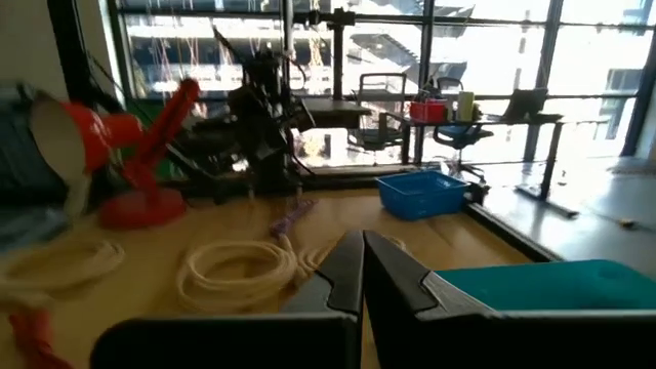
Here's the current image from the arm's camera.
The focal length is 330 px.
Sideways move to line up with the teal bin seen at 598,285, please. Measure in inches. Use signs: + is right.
+10.2
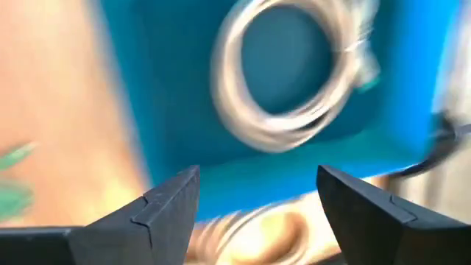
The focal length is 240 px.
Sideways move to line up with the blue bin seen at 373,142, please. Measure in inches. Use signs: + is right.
+5.3
